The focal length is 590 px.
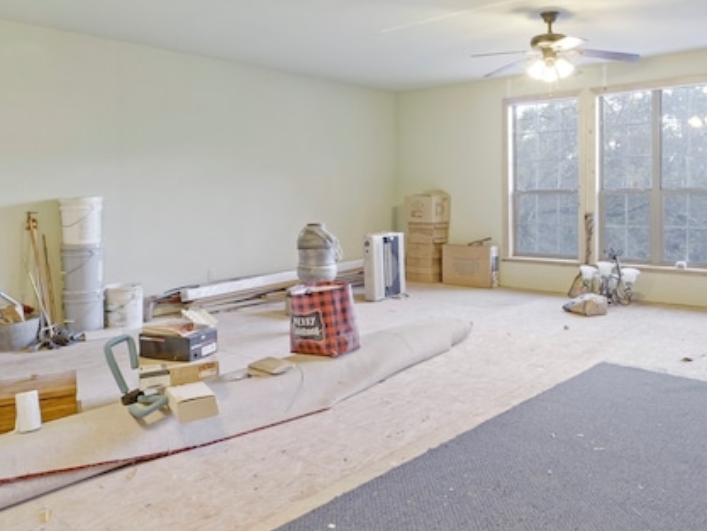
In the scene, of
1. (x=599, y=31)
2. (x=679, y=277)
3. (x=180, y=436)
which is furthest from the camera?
(x=679, y=277)

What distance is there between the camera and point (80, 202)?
5481 mm

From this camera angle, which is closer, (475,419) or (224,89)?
(475,419)

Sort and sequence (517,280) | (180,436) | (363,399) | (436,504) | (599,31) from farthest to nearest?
(517,280)
(599,31)
(363,399)
(180,436)
(436,504)

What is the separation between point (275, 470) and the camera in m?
2.75

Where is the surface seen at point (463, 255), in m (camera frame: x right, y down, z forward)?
(1.49, -0.14, 7.75)

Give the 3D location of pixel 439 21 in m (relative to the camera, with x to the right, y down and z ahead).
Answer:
(0.75, -2.11, 4.93)

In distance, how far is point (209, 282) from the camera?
676 cm

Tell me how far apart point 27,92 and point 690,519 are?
584 cm

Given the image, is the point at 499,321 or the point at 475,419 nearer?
the point at 475,419

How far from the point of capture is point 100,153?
19.4 ft

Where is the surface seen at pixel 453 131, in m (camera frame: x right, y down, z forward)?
(1.40, -1.86, 8.00)

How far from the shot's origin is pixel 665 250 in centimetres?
630

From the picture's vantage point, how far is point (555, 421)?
3.09m

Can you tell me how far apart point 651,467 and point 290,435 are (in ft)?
5.71

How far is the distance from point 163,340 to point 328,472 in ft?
4.24

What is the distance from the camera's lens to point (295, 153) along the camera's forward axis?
7473 mm

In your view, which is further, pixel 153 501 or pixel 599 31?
pixel 599 31

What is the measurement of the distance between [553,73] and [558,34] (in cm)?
33

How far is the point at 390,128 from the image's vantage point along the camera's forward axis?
8646mm

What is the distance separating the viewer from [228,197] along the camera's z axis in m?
6.87

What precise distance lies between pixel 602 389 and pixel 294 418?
1868 millimetres

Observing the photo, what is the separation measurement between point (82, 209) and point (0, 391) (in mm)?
2704
